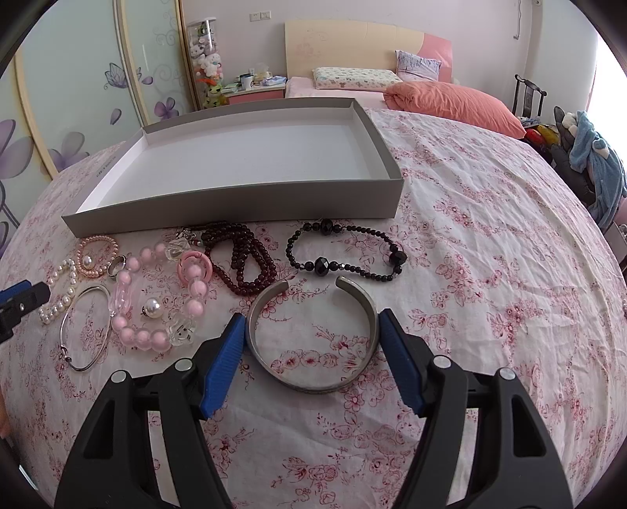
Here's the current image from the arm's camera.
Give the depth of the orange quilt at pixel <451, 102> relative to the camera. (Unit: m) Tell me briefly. It's 0.80 m away.
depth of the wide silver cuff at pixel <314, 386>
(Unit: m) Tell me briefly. Maybe 0.10 m.
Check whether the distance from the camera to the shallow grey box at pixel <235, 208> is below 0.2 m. yes
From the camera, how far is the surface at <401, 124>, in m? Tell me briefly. It's roughly 0.29 m from the lens.
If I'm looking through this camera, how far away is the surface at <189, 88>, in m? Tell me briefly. That's 1.58 m.
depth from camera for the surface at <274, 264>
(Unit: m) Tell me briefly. Approximately 0.15 m.
